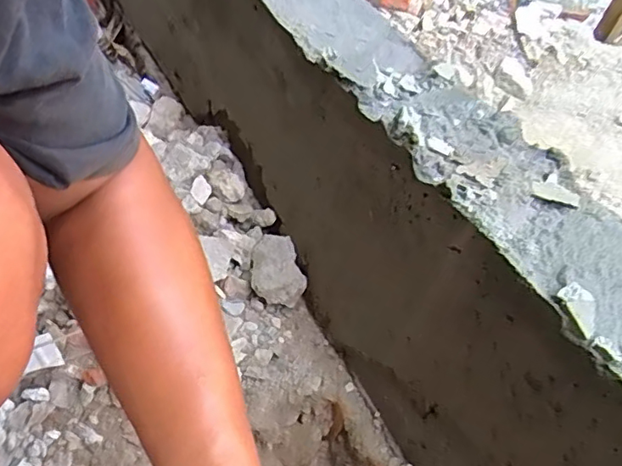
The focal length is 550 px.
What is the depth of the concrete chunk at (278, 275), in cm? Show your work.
Endpoints: (278, 234), (278, 306)
Actual size ≈ 8.3 cm
Apparent size = 306 - 234 = 72 px
Depth = focal length · actual size / apparent size = 550 · 8.3 / 72 = 63.4 cm
